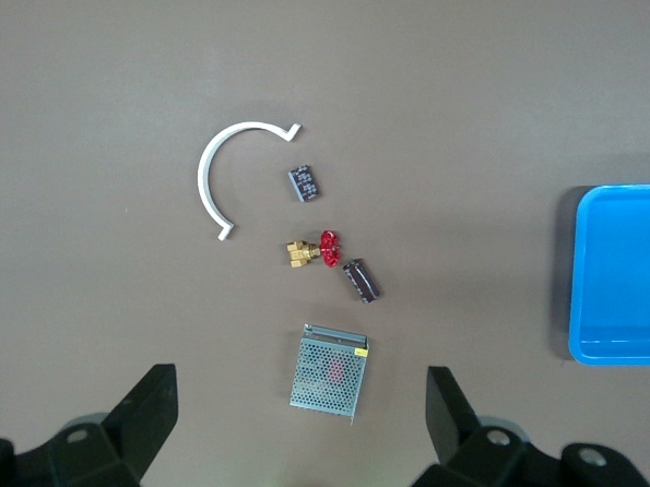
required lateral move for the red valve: right
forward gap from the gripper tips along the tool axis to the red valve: 42.5 cm
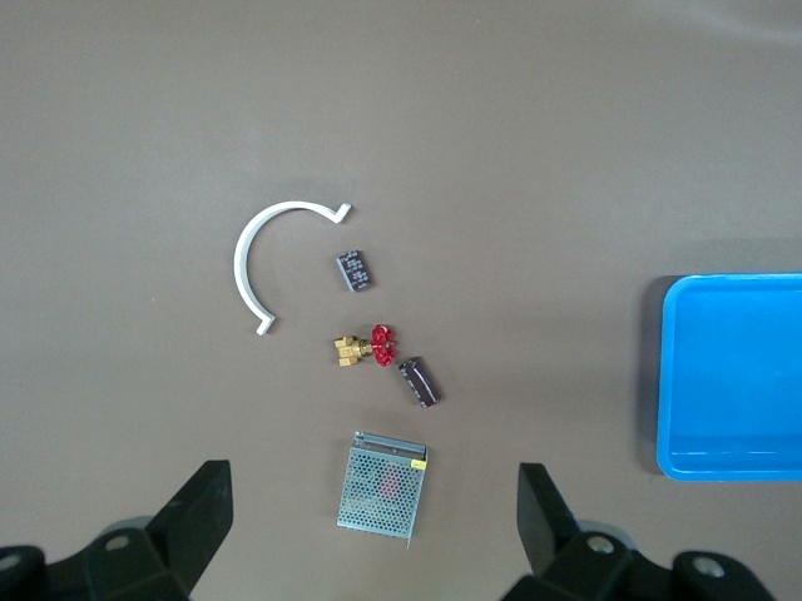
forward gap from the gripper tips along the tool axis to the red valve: 42.7 cm
